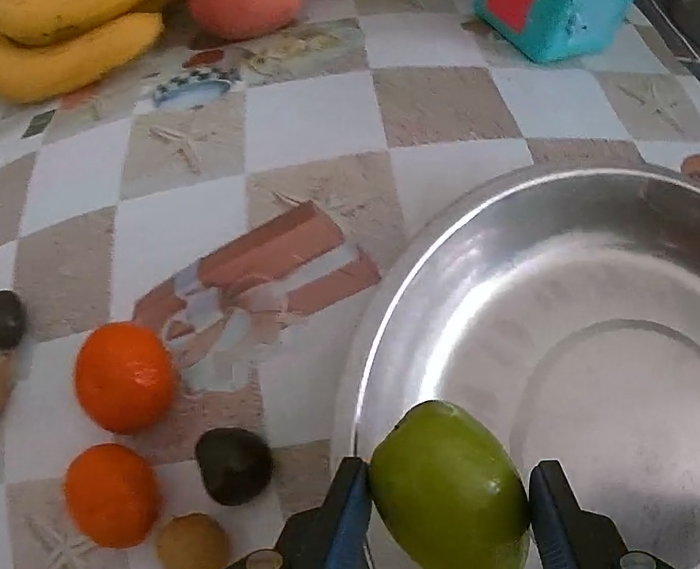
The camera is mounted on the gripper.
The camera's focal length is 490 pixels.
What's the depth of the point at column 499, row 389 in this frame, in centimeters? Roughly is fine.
The point at column 499, row 389 sits about 17 cm away.
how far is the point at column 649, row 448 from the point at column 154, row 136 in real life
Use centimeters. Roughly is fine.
Around 28 cm.
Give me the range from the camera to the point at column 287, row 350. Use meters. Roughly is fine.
About 0.18 m.
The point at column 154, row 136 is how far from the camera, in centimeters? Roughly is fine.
24 cm or so.
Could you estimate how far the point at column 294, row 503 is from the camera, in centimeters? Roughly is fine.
Looks like 16 cm.
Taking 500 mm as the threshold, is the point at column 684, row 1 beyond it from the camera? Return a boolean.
False
